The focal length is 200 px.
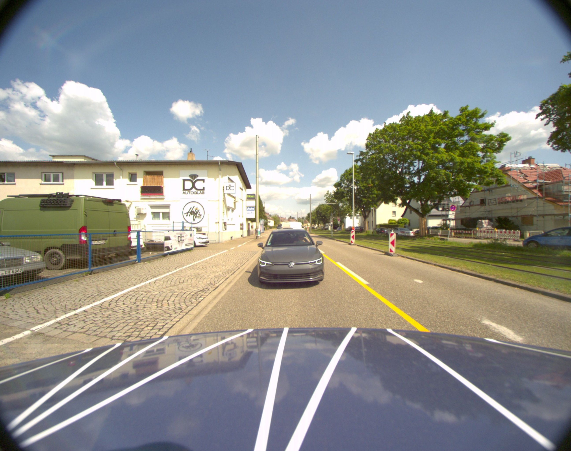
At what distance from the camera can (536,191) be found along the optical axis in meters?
23.9

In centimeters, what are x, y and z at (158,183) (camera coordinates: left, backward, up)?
(1128, -1762, 392)

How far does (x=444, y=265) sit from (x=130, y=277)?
1146cm

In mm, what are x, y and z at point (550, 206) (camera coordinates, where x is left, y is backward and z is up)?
(-29236, -22219, 2355)

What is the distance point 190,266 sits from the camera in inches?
329

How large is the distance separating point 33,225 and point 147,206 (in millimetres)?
12160

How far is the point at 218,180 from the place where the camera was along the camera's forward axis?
1787cm

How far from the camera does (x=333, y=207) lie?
5900 centimetres

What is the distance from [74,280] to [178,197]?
13.1 metres

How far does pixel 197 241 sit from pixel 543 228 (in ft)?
120

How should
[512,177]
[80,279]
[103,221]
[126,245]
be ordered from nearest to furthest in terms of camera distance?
[80,279] → [103,221] → [126,245] → [512,177]

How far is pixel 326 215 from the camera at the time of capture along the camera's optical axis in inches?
3101

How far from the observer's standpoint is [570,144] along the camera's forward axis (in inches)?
384

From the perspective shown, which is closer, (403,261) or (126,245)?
(126,245)

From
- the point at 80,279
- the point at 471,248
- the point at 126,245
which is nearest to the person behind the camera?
the point at 80,279

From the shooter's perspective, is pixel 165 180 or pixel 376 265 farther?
pixel 165 180

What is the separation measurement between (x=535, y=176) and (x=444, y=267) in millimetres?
33223

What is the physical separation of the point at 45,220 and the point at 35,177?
18838 mm

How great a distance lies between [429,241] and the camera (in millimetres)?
19447

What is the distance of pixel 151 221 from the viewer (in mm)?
18184

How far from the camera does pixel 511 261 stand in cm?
929

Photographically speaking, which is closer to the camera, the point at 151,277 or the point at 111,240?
the point at 151,277

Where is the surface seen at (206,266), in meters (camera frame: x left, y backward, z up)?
(3.27, -8.16, -1.58)
